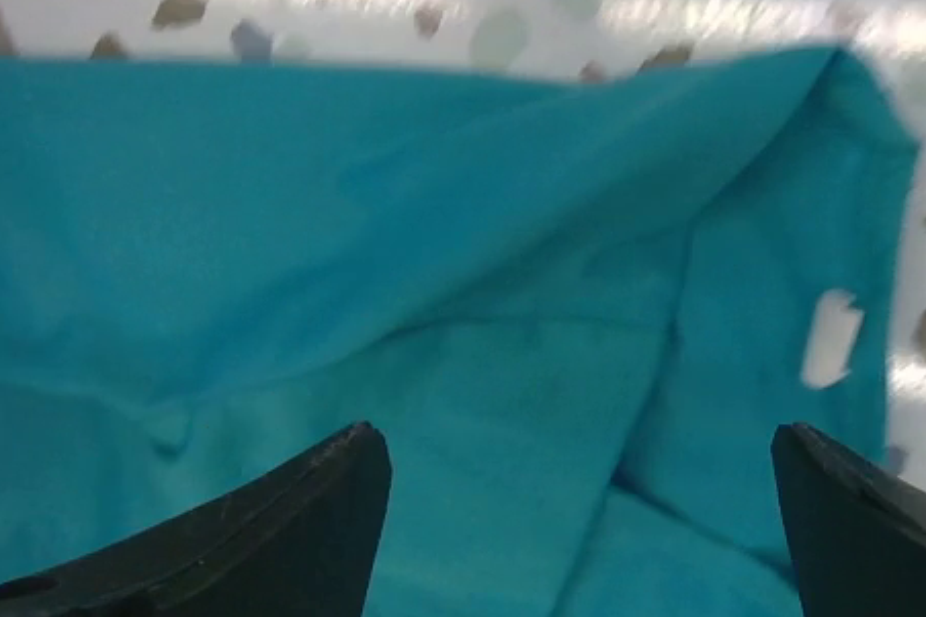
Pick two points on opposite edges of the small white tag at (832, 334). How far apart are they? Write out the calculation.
Physical size: about 3.2 cm
Edges: (817, 388), (845, 292)
Size in pixels = sqrt((845 - 817)^2 + (388 - 292)^2) = 100 px
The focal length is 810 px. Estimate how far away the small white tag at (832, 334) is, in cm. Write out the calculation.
Distance from the camera = focal length * physical size / size in pixels = 810 * 3.2 / 100 = 25.9 cm
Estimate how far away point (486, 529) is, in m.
0.280
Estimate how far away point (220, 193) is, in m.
0.263
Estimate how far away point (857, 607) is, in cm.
10.6
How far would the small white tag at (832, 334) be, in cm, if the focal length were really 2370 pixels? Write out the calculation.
Distance from the camera = focal length * physical size / size in pixels = 2370 * 3.2 / 100 = 75.8 cm
